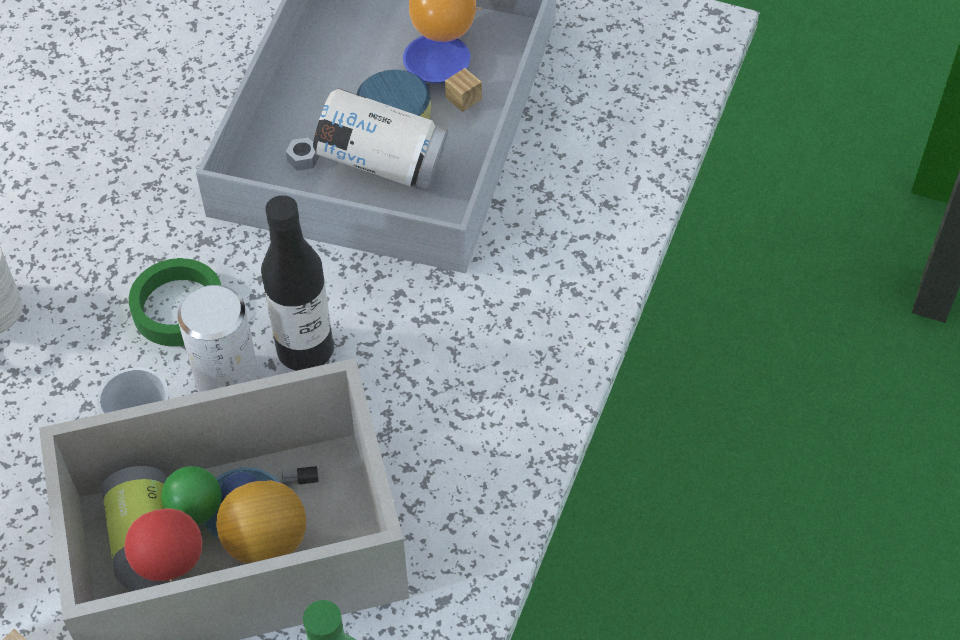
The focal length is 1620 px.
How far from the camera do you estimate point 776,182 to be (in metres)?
2.673

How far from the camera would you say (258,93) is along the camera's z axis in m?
1.864

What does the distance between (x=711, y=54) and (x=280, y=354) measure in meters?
0.655

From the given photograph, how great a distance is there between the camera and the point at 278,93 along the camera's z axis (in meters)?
1.903

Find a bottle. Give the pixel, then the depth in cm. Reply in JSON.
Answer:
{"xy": [295, 290], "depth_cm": 156.6}

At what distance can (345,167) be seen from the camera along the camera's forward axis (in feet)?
6.023

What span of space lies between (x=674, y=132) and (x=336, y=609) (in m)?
0.814

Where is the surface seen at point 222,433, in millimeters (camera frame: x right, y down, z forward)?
(-249, 110, 1567)

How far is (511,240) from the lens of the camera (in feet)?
5.830

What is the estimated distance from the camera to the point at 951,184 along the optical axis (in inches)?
102.47

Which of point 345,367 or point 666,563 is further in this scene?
point 666,563

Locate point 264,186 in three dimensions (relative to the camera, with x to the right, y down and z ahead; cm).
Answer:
(-23.0, -14.2, 172.7)

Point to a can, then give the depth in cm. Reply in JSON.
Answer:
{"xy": [217, 337], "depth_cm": 156.0}

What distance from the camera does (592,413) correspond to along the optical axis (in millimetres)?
1647

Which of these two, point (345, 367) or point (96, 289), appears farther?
point (96, 289)

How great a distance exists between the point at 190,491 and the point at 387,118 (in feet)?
1.608

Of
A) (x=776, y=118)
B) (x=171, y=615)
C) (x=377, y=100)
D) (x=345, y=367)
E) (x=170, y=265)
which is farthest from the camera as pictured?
(x=776, y=118)

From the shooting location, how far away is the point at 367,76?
1.917 metres

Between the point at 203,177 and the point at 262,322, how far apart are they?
172 mm
